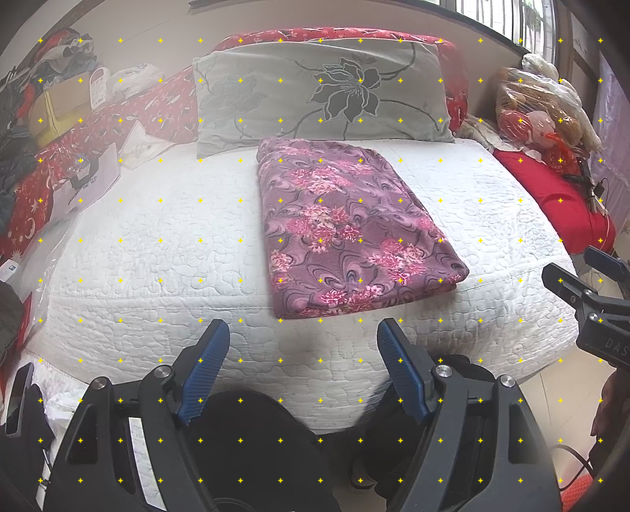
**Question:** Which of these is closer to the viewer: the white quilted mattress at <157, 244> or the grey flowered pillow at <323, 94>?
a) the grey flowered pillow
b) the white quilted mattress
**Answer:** b

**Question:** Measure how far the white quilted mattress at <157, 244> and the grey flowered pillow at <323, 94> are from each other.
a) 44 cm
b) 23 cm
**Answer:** a

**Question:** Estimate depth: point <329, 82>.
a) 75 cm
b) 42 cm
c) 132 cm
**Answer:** b

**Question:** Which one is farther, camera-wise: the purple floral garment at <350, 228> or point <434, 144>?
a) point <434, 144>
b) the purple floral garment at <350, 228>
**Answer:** a

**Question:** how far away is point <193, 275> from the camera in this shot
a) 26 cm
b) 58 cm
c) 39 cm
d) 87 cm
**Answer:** a

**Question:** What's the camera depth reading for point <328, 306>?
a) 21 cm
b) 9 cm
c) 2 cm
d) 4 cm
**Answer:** a

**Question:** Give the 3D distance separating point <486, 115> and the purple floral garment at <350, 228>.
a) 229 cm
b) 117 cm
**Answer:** b

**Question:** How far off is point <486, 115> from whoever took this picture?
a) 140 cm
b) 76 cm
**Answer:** b

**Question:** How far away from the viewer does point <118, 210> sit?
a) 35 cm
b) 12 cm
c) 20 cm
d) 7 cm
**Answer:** a

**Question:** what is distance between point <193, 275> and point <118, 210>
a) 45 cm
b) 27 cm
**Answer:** b

